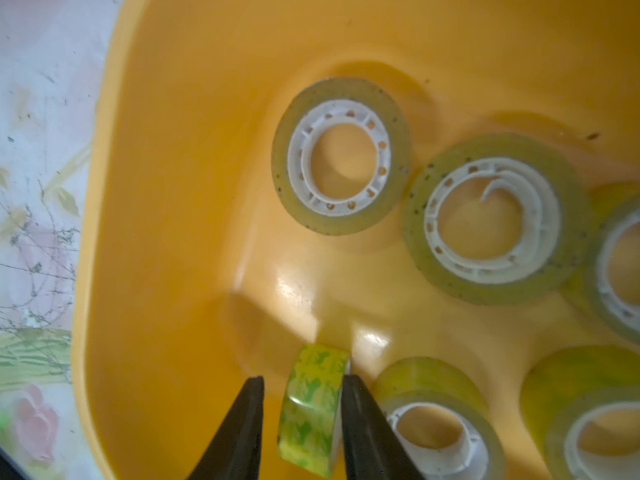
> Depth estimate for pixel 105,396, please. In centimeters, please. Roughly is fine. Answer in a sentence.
I'd say 8 centimeters.
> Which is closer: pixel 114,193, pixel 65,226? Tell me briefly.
Should be pixel 114,193.
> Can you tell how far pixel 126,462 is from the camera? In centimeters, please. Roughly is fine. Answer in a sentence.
Pixel 126,462 sits about 8 centimeters away.
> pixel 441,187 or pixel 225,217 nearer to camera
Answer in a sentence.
Pixel 441,187 is the nearer one.
